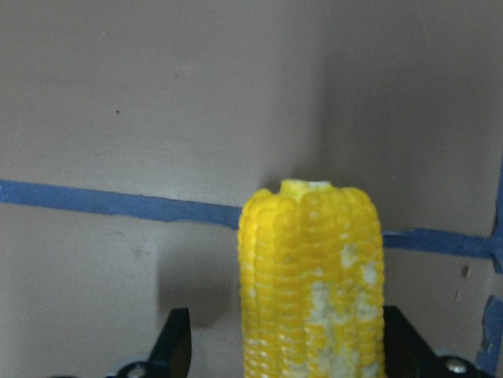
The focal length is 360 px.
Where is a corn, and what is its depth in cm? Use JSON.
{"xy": [311, 265], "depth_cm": 11.3}
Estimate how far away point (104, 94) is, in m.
0.156
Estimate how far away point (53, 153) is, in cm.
15.7
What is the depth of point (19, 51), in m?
0.154
